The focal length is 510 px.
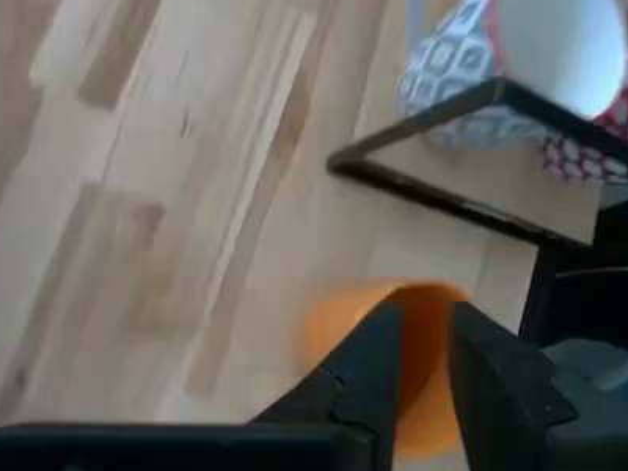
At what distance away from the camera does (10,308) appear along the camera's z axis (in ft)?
0.93

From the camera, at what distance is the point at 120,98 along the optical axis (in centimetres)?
30.2

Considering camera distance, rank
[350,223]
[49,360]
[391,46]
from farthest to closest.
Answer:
[350,223]
[391,46]
[49,360]

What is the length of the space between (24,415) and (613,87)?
1.106 ft

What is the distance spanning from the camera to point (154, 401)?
30.1 cm

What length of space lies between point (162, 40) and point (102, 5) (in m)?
0.03

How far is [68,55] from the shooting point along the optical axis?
295 mm

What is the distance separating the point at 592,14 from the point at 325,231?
0.642 ft

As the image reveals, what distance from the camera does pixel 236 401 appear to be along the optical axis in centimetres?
31.5

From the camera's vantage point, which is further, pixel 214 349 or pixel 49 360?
pixel 214 349

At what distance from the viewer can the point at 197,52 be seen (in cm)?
31.7

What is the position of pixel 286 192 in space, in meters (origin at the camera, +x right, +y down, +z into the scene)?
(-0.016, -0.028, 0.330)

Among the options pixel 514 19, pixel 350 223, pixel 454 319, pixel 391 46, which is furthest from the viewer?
pixel 350 223

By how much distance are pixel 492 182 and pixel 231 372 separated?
20.4cm

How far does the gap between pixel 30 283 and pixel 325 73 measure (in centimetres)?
21.2

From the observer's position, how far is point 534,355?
0.243ft

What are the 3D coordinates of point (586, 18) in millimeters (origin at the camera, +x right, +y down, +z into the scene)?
(128, -102, 223)

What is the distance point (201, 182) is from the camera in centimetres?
31.4

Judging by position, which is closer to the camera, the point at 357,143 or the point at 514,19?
the point at 514,19

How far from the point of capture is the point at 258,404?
319 mm

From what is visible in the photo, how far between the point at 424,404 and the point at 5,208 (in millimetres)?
238

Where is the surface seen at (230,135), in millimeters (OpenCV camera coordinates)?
(-50, -61, 320)

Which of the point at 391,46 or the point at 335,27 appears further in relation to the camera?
the point at 335,27
